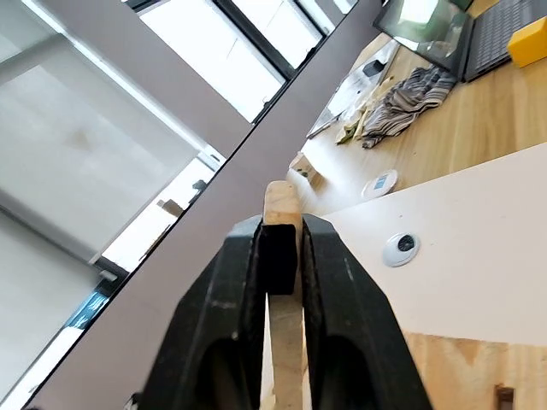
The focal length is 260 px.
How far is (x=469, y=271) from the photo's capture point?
28.2 centimetres

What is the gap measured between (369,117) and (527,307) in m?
0.612

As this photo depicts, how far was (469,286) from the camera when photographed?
0.893 feet

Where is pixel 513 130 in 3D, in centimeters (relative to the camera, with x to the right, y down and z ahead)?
(34.1, -12.3, 37.5)

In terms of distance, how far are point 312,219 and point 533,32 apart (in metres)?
0.550

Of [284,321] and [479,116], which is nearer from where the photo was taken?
[284,321]

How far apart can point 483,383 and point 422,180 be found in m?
0.339

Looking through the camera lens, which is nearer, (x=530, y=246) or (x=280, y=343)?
(x=280, y=343)

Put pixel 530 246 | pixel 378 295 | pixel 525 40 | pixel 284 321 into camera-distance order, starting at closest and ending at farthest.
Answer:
1. pixel 378 295
2. pixel 284 321
3. pixel 530 246
4. pixel 525 40

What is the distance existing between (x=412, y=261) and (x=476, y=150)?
0.217 m

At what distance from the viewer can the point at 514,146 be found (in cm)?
35.5

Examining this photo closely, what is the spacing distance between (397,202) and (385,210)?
0.024 metres

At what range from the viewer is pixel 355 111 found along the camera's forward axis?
0.917 metres

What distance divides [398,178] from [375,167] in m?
0.097

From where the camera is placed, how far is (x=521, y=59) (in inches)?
16.34

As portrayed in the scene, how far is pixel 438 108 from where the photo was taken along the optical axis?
0.560 meters

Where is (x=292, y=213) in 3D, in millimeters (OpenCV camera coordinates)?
(4, 0, 82)

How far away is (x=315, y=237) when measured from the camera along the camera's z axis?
0.078 meters

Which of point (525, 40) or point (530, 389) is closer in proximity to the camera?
point (530, 389)

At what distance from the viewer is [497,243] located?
27.9 cm

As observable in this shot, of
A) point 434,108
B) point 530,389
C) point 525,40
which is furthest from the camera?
point 434,108

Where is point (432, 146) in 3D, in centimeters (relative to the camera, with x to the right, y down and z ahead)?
(29.5, -13.0, 49.9)

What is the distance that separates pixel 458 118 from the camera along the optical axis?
49.0 cm
